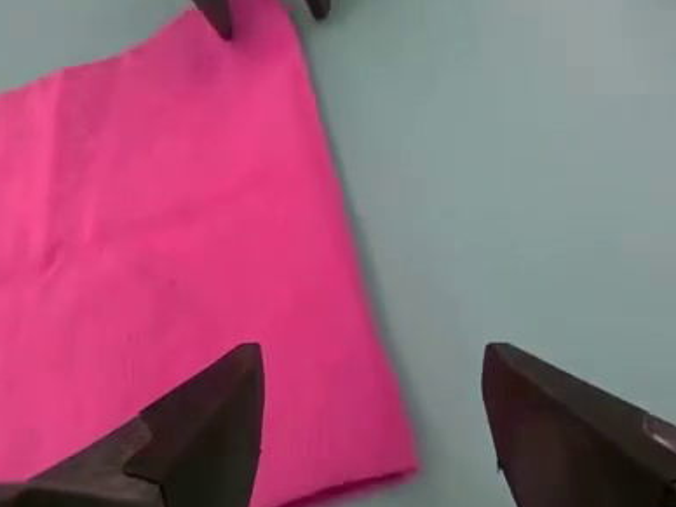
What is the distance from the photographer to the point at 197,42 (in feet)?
0.931

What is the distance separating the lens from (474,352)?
0.172 meters

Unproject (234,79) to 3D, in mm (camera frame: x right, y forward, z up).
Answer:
(-49, 266, 82)

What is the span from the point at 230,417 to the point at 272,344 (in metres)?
0.115

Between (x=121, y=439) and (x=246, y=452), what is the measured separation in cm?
2.8

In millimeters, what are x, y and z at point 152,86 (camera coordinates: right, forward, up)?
(-92, 277, 82)

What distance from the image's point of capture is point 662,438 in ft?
0.224

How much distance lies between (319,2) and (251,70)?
44 mm

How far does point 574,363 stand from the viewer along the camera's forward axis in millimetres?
158

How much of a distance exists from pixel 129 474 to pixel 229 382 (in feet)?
0.091

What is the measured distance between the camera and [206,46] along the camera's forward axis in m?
0.281

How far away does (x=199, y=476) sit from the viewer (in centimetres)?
6.8

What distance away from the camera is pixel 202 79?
0.272m

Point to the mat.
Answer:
(594,183)

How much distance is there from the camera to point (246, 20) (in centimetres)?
27.9
